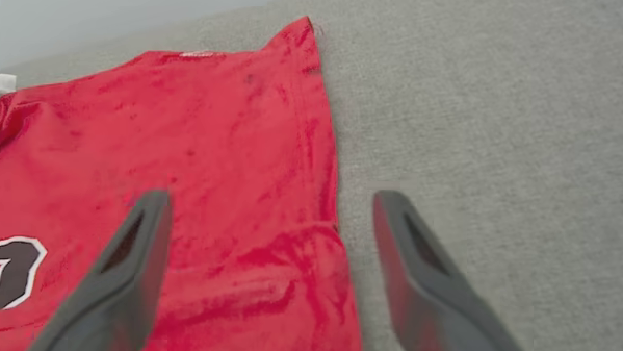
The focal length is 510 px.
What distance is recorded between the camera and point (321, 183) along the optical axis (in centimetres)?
21.9

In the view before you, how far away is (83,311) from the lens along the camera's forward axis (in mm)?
73

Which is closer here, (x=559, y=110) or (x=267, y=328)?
(x=267, y=328)

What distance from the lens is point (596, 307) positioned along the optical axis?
0.17m

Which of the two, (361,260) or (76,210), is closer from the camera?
(361,260)

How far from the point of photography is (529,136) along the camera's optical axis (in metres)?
0.23

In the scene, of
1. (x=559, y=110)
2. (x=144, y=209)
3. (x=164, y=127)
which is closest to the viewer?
(x=144, y=209)

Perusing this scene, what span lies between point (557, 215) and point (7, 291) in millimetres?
228

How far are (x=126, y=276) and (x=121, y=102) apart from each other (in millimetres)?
247

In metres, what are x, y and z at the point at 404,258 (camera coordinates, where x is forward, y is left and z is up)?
(0.088, -0.015, -0.014)

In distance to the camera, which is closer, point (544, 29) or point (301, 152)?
point (301, 152)

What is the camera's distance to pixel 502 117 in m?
0.24

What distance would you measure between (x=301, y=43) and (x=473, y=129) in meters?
0.12

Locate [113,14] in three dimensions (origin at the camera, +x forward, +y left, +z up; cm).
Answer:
(60.1, 24.2, 19.9)

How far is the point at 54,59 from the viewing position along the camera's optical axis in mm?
413

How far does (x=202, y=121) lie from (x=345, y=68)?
0.285 feet

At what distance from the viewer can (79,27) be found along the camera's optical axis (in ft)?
2.00

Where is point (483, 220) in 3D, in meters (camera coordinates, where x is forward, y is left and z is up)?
(0.200, -0.065, -0.017)

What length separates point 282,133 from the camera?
0.25 m

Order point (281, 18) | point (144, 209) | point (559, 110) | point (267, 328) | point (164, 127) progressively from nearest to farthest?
point (144, 209), point (267, 328), point (559, 110), point (164, 127), point (281, 18)

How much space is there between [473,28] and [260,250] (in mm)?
187

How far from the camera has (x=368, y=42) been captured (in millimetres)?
309

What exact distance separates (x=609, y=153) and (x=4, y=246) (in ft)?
0.89
